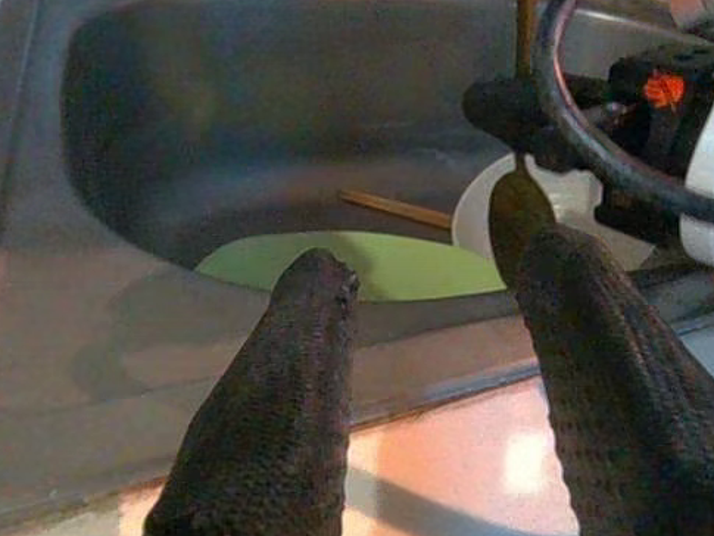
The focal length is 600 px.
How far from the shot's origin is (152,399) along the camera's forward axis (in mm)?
137

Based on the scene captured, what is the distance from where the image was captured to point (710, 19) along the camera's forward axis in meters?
0.16

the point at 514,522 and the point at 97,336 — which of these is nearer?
the point at 514,522

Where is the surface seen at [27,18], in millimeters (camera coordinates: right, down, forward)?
(-181, -137, 325)

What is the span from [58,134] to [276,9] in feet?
0.83

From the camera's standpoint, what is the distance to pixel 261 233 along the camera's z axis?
47.1cm

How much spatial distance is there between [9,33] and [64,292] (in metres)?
0.22

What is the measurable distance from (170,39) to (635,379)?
409 millimetres

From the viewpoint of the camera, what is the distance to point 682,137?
175 mm

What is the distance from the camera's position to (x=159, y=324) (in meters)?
0.16

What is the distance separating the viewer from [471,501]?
5.07 inches

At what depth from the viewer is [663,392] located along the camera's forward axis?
6.3 centimetres

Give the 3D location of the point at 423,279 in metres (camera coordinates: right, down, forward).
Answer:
(0.049, 0.009, 0.438)

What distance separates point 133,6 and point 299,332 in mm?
374

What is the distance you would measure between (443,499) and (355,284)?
5.9 cm

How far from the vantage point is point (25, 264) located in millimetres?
170

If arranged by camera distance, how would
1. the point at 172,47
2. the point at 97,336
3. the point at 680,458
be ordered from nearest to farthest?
the point at 680,458 < the point at 97,336 < the point at 172,47

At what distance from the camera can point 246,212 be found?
478mm

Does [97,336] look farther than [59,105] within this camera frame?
No

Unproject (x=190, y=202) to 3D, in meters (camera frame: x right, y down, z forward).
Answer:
(-0.126, -0.049, 0.454)

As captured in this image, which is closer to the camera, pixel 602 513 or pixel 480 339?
pixel 602 513

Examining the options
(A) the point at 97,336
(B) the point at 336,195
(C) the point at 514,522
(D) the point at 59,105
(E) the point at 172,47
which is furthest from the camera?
(B) the point at 336,195

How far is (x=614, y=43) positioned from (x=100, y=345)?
51.0 cm
